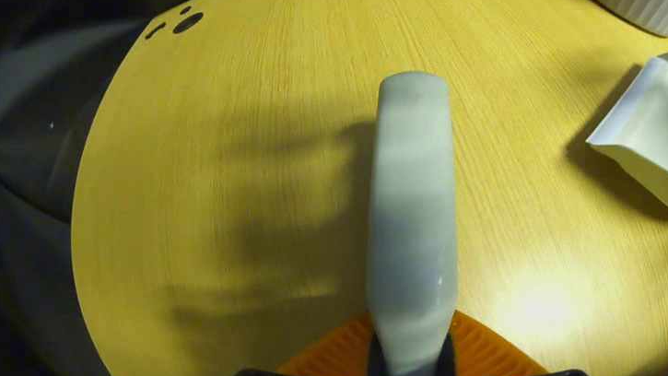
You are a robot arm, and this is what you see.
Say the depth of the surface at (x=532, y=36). 20.8cm
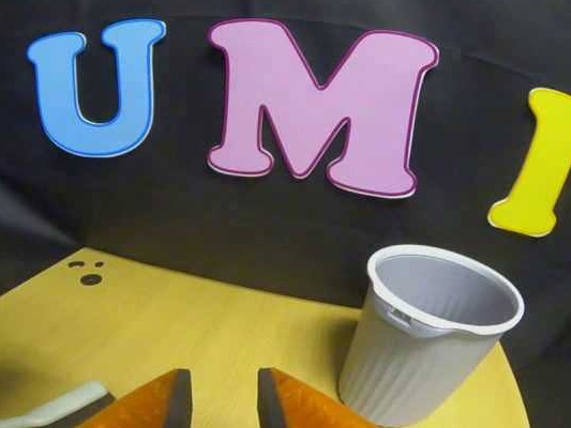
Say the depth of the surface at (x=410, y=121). 46.8cm
